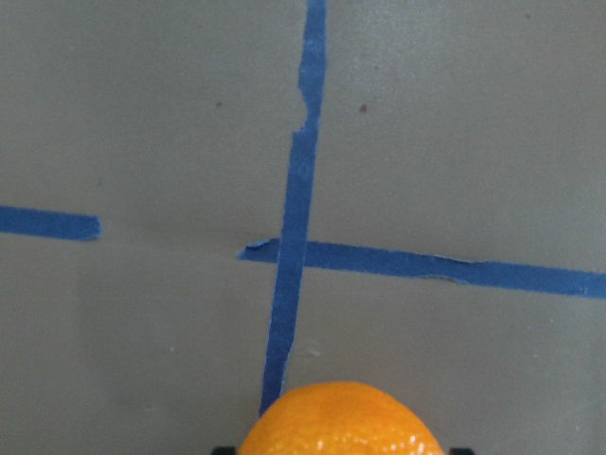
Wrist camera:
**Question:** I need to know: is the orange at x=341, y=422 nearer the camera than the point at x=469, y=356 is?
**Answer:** Yep

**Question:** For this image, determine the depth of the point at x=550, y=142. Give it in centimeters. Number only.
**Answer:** 16.9

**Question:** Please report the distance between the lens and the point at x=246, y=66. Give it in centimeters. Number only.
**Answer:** 16.6

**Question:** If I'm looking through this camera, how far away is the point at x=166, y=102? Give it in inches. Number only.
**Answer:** 6.5

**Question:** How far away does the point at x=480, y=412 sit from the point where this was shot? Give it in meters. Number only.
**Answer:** 0.166

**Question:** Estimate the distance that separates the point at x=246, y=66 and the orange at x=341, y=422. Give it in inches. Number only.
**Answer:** 5.0

